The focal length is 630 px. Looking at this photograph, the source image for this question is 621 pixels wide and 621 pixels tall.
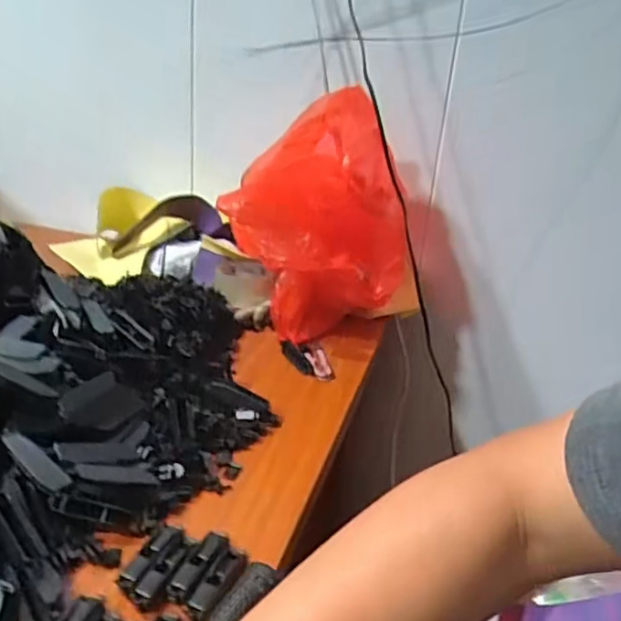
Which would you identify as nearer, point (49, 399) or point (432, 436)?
point (49, 399)

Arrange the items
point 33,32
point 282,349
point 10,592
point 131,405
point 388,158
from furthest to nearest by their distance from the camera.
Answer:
point 33,32 > point 388,158 > point 282,349 > point 131,405 > point 10,592

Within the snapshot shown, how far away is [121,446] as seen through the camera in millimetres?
560

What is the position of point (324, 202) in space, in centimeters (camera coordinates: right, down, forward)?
(1.8, -13.9, 81.0)

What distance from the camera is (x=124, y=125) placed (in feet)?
3.96

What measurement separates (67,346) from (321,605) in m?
0.43

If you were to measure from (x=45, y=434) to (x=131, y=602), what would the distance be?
0.17m

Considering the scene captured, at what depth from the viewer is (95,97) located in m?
1.15

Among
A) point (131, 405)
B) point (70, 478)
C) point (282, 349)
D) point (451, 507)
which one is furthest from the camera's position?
point (282, 349)

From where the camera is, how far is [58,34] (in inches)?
39.79

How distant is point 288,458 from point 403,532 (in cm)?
34.1

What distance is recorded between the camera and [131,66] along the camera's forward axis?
101.9cm

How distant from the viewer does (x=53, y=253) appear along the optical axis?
41.72 inches

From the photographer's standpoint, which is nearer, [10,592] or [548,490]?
[548,490]

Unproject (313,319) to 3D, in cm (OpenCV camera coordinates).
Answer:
(0.4, 1.2, 86.1)

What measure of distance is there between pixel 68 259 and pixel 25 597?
74.5 centimetres

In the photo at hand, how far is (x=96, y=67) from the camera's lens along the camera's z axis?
1.05 metres

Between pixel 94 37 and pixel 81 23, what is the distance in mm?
30

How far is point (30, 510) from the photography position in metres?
0.49

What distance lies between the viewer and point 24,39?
1.05 m

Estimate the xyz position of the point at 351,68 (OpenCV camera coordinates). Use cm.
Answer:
(5.3, -31.8, 82.7)

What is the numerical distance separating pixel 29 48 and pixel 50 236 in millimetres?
318

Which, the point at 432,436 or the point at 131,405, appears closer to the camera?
the point at 131,405
